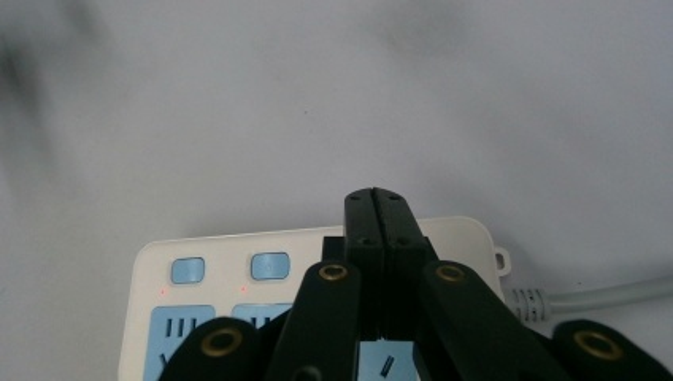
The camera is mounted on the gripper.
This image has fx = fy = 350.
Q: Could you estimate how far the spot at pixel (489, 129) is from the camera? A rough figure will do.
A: Approximately 0.17 meters
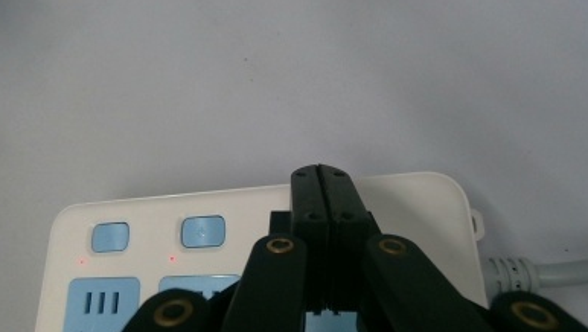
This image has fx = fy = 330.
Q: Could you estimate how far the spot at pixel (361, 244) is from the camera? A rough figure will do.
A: Approximately 0.07 meters
